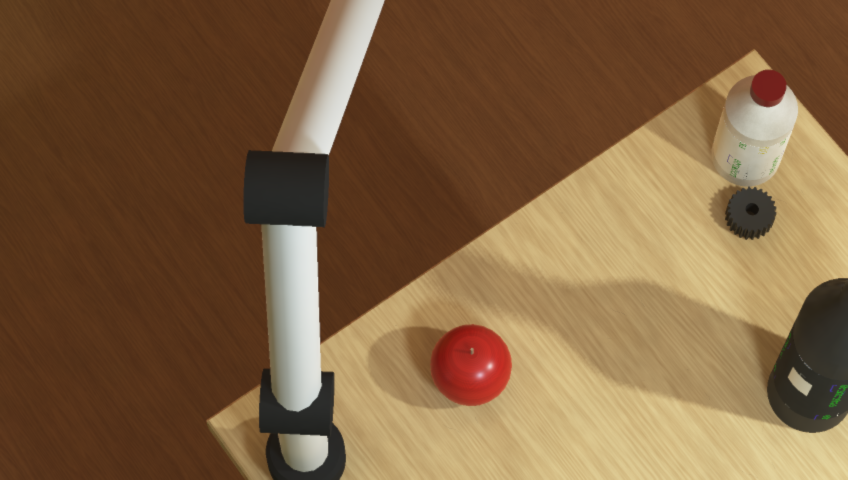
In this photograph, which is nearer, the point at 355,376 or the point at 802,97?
the point at 355,376

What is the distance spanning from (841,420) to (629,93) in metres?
1.11

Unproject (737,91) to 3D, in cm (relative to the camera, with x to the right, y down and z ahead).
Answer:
(27.5, -13.0, 196.8)

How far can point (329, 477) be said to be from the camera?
1924mm

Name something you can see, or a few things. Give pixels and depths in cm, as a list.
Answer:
- gear [747,221]: 202.5 cm

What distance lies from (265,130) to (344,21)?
1.29 meters

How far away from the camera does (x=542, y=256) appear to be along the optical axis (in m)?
2.03

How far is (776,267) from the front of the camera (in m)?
2.03

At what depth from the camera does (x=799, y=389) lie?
1.89m

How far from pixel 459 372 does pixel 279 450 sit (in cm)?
16.9

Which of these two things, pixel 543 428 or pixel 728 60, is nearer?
pixel 543 428

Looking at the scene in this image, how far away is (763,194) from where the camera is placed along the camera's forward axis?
6.677 feet

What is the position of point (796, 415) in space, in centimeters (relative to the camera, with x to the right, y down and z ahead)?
(32.3, 15.2, 194.3)

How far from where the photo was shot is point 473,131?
299.6cm

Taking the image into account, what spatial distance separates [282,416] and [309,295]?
0.15 m

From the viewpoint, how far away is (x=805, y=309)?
5.943 feet

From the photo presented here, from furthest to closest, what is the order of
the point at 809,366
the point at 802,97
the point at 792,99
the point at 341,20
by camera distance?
the point at 802,97
the point at 792,99
the point at 809,366
the point at 341,20

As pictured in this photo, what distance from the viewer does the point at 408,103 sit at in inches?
118.55
